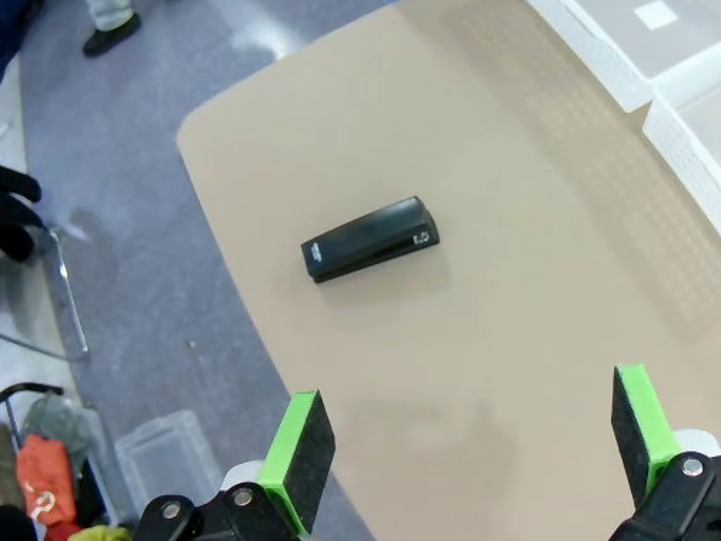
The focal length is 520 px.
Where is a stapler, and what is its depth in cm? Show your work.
Location: (370, 240)
Edge pixels: (306, 264), (432, 217)
Size in pixels = √((432 − 306)² + (264 − 217)²) = 134 px
Actual size ≈ 11.5 cm
Distance from the camera = focal length × actual size ÷ size in pixels = 520 × 11.5 ÷ 134 = 44.6 cm
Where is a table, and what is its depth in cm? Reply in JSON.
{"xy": [543, 309], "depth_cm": 45.0}
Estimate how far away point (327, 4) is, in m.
1.738
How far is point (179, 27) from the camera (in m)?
1.757
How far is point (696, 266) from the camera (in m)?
0.454
